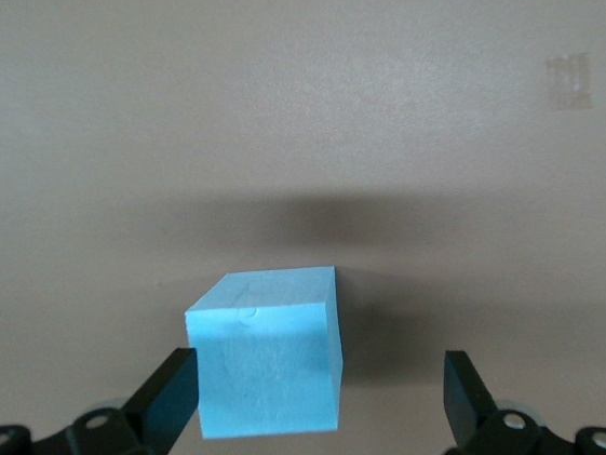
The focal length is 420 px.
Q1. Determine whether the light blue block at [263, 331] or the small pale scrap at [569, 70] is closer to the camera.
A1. Of the two, the light blue block at [263, 331] and the small pale scrap at [569, 70], the one nearest the camera is the light blue block.

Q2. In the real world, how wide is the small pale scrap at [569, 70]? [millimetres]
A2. To grasp the small pale scrap at [569, 70], the gripper must open about 22 mm.

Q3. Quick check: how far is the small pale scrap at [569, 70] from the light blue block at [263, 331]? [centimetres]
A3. Straight-line distance, the small pale scrap at [569, 70] to the light blue block at [263, 331]: 20.3 cm.

